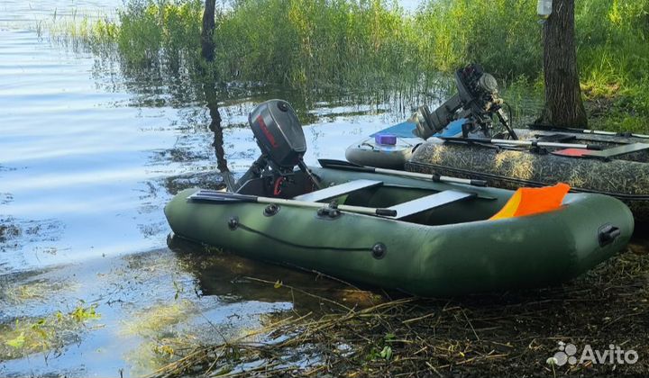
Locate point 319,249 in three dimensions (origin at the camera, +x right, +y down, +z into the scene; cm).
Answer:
(-3, 35, 448)

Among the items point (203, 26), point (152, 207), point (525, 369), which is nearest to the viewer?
point (525, 369)

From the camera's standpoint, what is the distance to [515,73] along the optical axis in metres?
10.3

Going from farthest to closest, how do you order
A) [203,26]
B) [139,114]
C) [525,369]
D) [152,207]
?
[203,26] > [139,114] > [152,207] > [525,369]

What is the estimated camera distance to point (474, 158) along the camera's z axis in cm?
566

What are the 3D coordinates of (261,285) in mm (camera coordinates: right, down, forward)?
(-374, 578, 4656)

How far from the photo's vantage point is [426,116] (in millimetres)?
6523

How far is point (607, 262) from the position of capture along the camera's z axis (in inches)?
180

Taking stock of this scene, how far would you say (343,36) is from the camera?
11.0m

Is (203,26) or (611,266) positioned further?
(203,26)

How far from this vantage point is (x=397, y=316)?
3996 millimetres

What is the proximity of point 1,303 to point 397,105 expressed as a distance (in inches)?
252

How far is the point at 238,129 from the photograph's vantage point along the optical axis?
29.7ft

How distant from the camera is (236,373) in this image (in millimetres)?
3482

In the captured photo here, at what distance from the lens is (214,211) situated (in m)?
5.14

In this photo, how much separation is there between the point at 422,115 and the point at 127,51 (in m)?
7.76

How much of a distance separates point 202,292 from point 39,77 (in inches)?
364

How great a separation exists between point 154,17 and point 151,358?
32.2 feet

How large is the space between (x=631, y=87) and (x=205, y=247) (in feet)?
18.7

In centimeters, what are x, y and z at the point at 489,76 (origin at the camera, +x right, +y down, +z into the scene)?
(126, -86, 599)

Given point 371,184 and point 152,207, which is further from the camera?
point 152,207

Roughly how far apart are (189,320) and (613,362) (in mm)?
2148

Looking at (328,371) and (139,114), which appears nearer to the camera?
(328,371)
